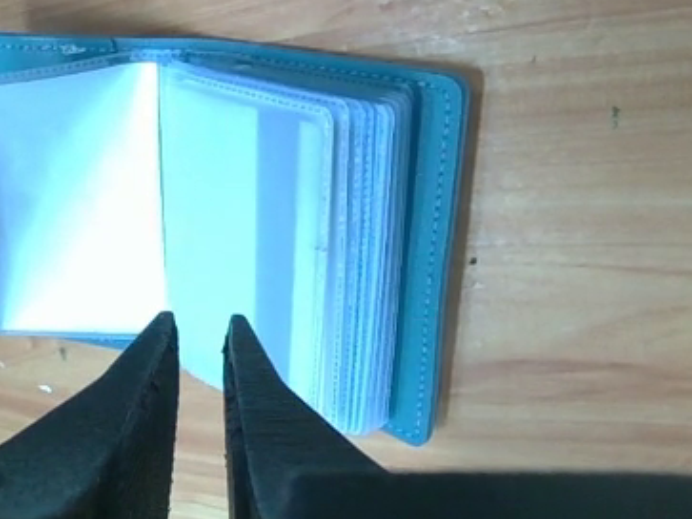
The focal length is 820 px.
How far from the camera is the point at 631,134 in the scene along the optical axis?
0.182 meters

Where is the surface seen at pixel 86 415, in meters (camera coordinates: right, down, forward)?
(-0.031, 0.018, 0.094)

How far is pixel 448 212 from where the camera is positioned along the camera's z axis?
0.199 meters

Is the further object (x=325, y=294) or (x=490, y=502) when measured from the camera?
(x=325, y=294)

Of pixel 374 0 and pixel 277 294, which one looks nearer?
pixel 374 0

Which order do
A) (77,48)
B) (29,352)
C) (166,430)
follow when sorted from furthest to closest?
(29,352) > (77,48) > (166,430)

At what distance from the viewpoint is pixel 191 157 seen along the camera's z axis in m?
0.218

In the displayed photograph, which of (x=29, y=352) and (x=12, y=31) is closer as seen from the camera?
(x=12, y=31)

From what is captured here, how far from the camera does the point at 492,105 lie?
0.193 m

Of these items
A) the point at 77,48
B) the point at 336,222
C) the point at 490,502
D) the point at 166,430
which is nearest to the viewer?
the point at 490,502

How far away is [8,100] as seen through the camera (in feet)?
0.687

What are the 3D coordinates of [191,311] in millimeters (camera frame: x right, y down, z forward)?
(-46, 15, 240)

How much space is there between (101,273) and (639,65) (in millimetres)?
157

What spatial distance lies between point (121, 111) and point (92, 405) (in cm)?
13.9

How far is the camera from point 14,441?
0.086 m

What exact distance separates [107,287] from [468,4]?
135mm

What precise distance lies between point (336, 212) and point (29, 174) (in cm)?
9.1

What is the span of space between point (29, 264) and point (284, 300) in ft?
0.272

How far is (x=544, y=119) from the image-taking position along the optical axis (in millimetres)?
189

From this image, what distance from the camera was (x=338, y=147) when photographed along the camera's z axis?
192 millimetres

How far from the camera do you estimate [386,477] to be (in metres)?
0.035

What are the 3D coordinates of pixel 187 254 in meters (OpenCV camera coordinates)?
(-0.046, -0.001, 0.234)

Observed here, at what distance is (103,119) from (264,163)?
0.167 ft
